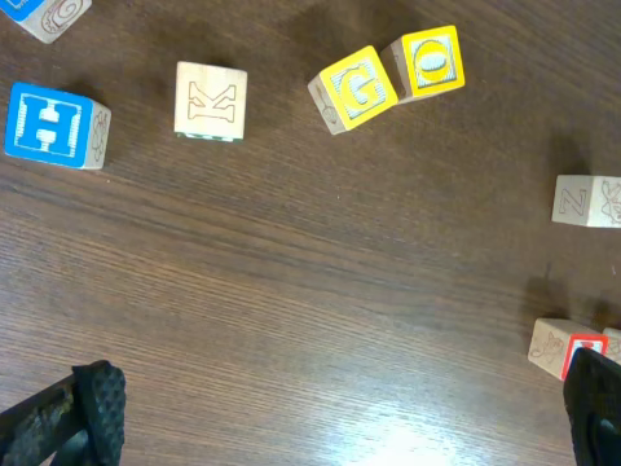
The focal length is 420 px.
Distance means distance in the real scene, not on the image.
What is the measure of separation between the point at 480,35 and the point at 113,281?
246 mm

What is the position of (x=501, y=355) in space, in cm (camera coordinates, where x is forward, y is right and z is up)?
(27.4, 12.8, -8.2)

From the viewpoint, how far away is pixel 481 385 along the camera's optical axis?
0.901 ft

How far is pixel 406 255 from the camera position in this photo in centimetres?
25.0

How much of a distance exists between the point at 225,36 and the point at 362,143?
0.294 feet

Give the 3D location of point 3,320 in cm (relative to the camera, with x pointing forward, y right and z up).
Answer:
(21.3, -15.1, -4.3)

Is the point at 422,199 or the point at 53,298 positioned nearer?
the point at 53,298

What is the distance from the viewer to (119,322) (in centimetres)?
22.4

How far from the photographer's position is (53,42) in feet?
0.66

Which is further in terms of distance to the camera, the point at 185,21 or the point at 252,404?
the point at 252,404

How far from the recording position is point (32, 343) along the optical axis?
0.713 ft

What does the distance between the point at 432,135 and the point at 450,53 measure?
4.9 centimetres

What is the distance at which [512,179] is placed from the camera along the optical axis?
0.26m

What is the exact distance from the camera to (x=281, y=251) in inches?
9.27

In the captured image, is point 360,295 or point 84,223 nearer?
point 84,223

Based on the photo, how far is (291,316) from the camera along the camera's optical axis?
242mm

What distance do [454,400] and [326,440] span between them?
3.47 inches

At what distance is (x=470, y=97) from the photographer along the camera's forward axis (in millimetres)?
244

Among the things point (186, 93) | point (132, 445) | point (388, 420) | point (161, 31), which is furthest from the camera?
point (388, 420)

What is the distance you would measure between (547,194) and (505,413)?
15.2cm

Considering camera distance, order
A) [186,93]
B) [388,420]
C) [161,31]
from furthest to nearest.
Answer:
1. [388,420]
2. [161,31]
3. [186,93]

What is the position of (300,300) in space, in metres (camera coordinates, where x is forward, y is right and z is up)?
(0.242, -0.005, -0.039)
